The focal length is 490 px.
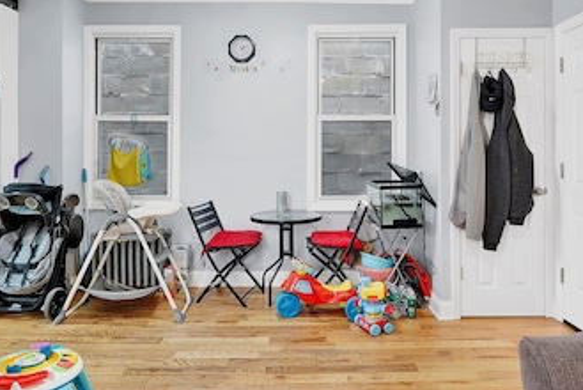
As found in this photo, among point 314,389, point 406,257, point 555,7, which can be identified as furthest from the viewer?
point 406,257

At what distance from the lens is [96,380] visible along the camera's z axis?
2.74 m

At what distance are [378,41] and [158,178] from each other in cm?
233

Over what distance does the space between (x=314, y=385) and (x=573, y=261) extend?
6.21 ft

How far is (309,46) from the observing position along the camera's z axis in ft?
14.0

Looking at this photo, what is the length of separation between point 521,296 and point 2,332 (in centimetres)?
348

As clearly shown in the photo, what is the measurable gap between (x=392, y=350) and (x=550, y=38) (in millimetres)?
2324

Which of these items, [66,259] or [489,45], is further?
[66,259]

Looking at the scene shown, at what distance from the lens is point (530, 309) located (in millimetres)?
3442

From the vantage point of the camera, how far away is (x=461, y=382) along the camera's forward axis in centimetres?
258

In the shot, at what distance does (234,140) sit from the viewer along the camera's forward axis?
14.4ft

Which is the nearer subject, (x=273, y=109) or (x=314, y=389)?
(x=314, y=389)

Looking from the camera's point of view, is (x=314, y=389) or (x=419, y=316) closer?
(x=314, y=389)

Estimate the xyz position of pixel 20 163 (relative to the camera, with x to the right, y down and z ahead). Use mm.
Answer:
(-2095, -264, 4055)

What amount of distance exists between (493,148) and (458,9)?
992mm

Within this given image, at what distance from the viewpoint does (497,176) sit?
3240 millimetres

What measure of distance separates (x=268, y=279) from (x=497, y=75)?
2.52 m

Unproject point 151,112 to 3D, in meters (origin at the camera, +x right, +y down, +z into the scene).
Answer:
(-1.23, -0.75, 4.50)

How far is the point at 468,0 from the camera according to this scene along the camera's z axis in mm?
3244

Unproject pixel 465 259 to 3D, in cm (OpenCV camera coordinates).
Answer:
(123, 44, 343)

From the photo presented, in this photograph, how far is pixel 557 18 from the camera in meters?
3.13

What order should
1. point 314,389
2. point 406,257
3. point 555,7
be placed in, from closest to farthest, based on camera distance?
point 314,389, point 555,7, point 406,257

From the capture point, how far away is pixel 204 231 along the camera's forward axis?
4.17m
